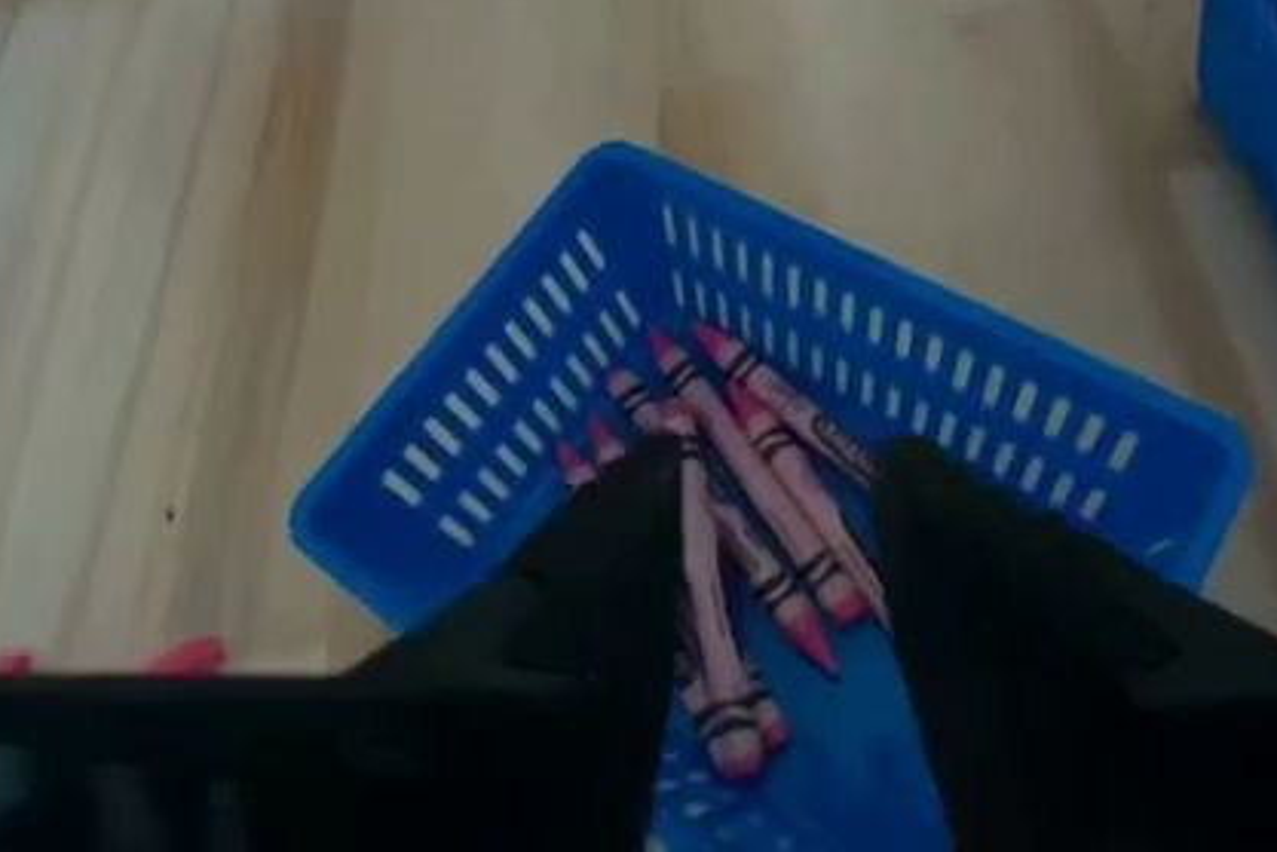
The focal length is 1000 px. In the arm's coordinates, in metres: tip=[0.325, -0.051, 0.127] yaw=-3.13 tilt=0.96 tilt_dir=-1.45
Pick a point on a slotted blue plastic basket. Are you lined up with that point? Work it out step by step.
Slotted blue plastic basket: at (647, 249)
Going straight down, the gripper lands at: (844, 728)
Offset right in the image ≈ -0.039 m
Offset up in the image ≈ 0.107 m
Image right, in the arm's axes = (cos(yaw), sin(yaw)) = (cos(-3.13), sin(-3.13)) = (-1.000, -0.012)
Image up, in the arm's axes = (-sin(yaw), cos(yaw)) = (0.012, -1.000)
Move = offset right × image right + offset up × image up = -0.039 × (-1.000, -0.012) + 0.107 × (0.012, -1.000) = (0.040, -0.107) m
Target = tip + move = (0.325, -0.051) + (0.040, -0.107) = (0.365, -0.158) m
Length of the move = √(0.040² + (-0.107)²) = 0.114 m
Lined up (within 0.02 m)? 0.114 ≥ 0.02, so no
